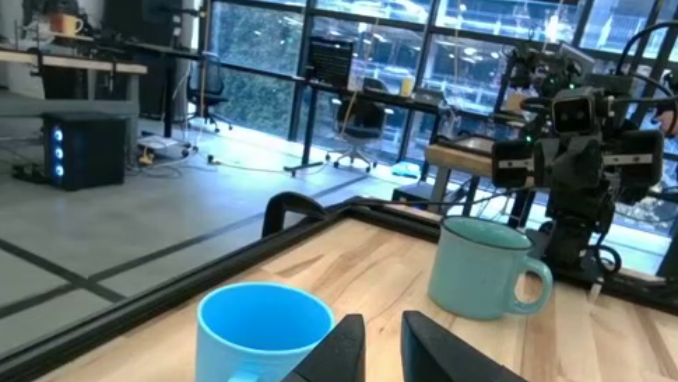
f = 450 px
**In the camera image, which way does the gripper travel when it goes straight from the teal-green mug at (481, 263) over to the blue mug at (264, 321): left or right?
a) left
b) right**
a

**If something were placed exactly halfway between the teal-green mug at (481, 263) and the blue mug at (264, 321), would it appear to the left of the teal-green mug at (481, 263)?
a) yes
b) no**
a

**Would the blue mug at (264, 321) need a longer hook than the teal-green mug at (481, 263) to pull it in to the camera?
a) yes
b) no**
b

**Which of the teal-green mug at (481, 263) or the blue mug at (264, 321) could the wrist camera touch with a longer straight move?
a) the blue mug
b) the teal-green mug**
b

